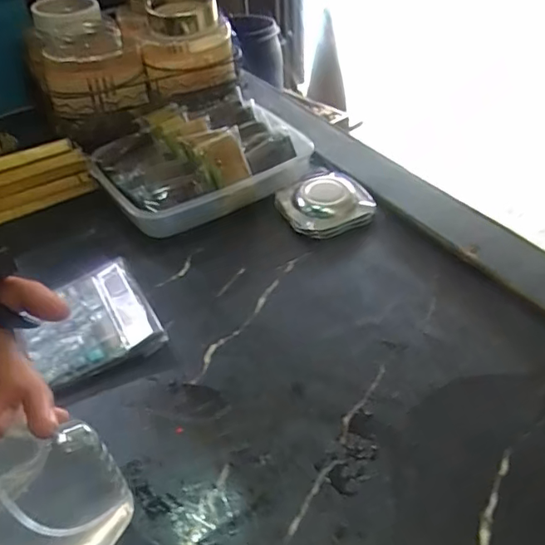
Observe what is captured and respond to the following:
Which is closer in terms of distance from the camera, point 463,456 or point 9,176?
point 463,456

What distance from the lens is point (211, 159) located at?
2.183ft

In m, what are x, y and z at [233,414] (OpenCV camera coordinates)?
(-0.035, 0.128, 0.480)

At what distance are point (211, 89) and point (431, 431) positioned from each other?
567mm

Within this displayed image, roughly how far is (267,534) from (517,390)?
0.264m

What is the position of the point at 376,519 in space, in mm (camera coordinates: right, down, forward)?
(81, 191, 412)

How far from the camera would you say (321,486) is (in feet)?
1.413

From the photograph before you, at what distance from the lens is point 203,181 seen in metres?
0.672

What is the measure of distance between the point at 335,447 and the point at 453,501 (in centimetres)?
10.1

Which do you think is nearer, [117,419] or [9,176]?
[117,419]

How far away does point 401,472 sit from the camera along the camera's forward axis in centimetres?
43.9

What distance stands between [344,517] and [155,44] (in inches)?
25.35

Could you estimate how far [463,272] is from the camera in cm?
60.6

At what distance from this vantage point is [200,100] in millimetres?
781

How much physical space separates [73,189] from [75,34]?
8.55 inches

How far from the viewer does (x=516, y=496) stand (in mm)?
423

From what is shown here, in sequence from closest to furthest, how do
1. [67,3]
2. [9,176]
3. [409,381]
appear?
[409,381], [9,176], [67,3]

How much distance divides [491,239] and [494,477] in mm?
289

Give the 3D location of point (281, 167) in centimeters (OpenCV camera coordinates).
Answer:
(1.1, -13.6, 68.9)

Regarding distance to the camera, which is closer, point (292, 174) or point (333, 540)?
point (333, 540)

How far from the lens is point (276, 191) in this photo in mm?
712

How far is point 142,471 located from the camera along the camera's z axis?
0.443 m

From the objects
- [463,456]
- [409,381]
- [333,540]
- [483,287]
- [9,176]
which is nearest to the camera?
[333,540]
